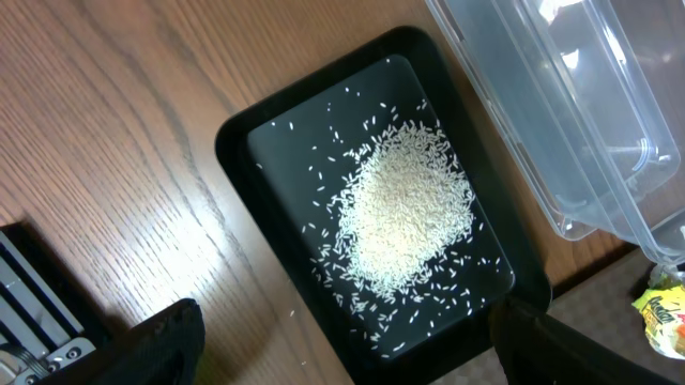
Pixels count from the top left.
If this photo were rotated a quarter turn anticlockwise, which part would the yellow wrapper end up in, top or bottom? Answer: top
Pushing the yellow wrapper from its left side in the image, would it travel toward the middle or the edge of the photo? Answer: the edge
